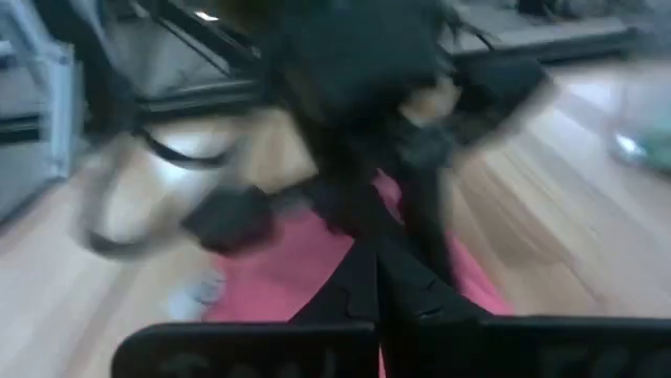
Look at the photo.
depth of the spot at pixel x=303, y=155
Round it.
Looks like 0.30 metres.
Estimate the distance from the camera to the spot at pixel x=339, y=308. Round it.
It's roughly 0.06 metres from the lens.
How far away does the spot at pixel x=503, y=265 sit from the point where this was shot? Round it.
About 0.18 metres from the camera.
